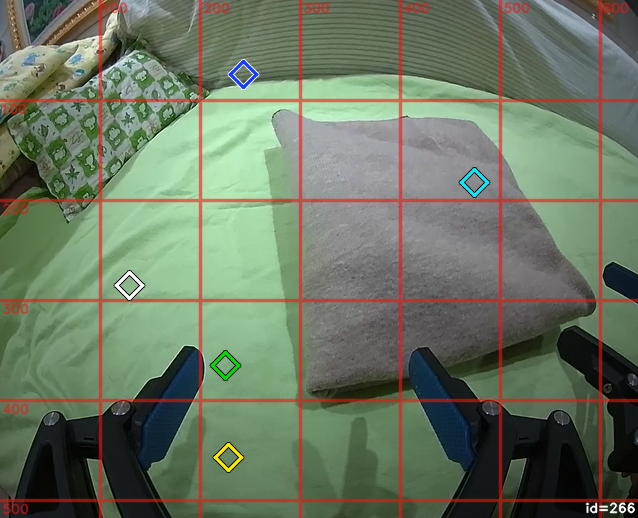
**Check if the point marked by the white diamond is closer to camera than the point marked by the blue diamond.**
yes

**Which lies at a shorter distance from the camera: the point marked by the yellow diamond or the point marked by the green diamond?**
point marked by the yellow diamond

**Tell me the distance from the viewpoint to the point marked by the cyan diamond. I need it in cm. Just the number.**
22.1

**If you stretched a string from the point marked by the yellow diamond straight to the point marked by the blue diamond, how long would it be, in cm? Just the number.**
62.5

